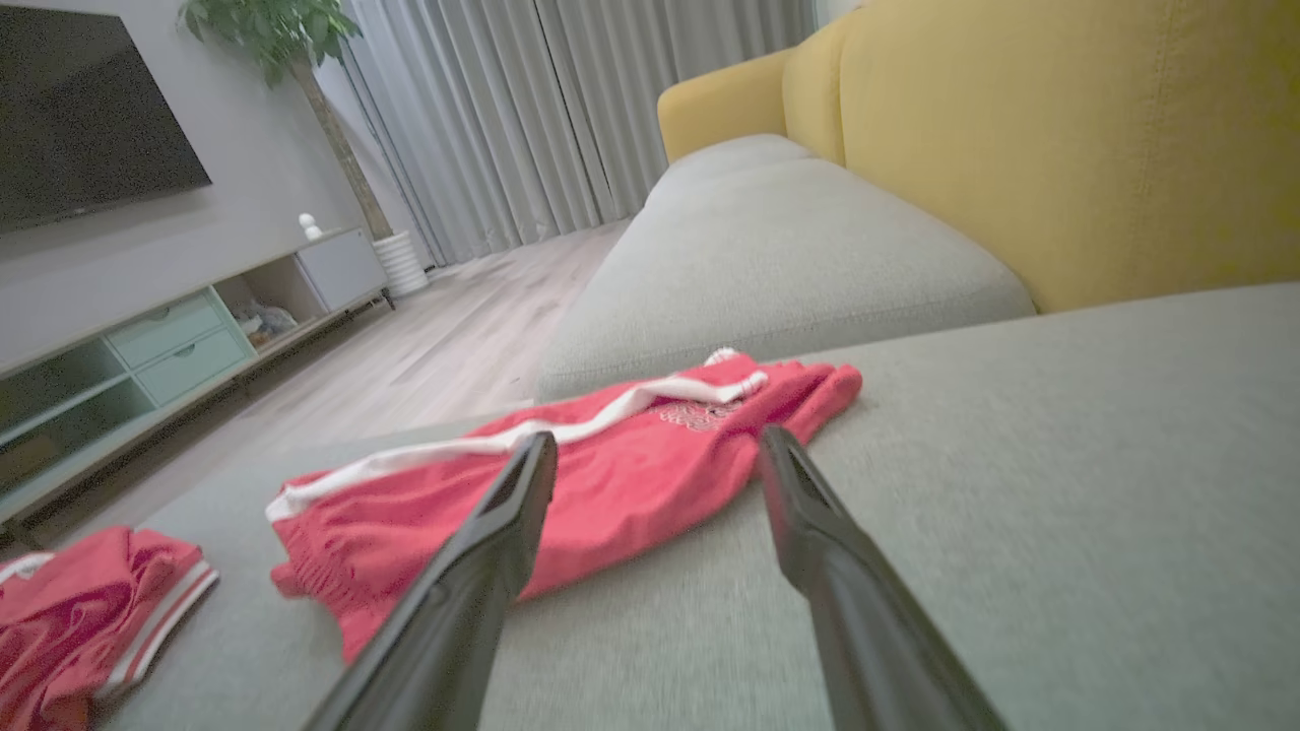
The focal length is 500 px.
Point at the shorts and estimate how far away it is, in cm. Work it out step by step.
Location: (629, 466)
Edges: (275, 586), (861, 381)
Span in the image = √((861 − 275)² + (586 − 381)²) = 621 px
Actual span ≈ 31.9 cm
Depth = focal length × actual span ÷ span in the image = 500 × 31.9 ÷ 621 = 25.7 cm
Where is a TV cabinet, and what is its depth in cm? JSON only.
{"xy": [153, 345], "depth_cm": 172.4}
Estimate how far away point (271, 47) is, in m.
2.477
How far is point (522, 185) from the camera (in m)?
3.486
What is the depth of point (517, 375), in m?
1.526
